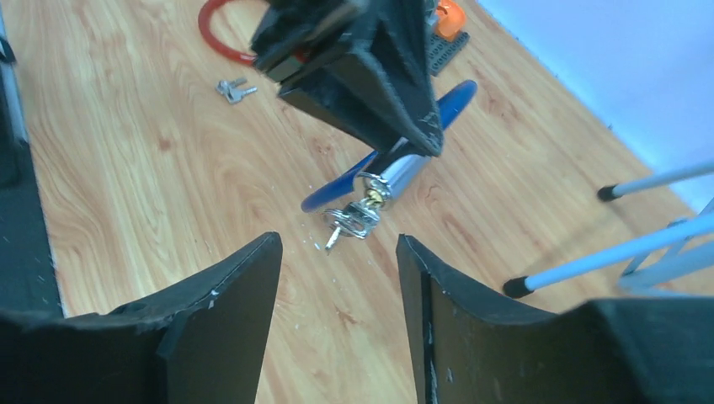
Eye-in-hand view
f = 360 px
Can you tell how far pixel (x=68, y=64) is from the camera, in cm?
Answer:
41.6
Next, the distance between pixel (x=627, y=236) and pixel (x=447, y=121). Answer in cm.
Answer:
37.1
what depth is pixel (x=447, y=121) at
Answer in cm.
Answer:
22.3
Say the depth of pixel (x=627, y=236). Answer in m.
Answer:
0.444
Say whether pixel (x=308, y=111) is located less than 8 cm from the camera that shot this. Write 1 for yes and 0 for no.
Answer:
0
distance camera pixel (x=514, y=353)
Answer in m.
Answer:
0.048
